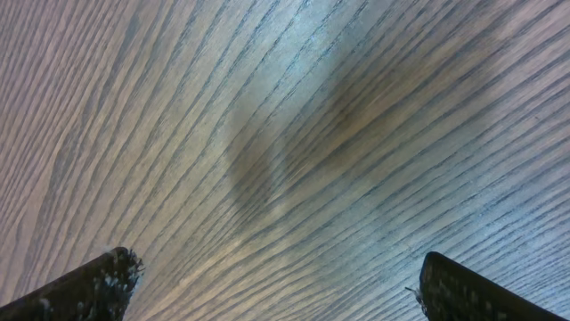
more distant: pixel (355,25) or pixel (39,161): pixel (39,161)
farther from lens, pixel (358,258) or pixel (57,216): pixel (57,216)
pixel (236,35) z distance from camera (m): 0.141
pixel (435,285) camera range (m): 0.087
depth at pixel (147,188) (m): 0.184
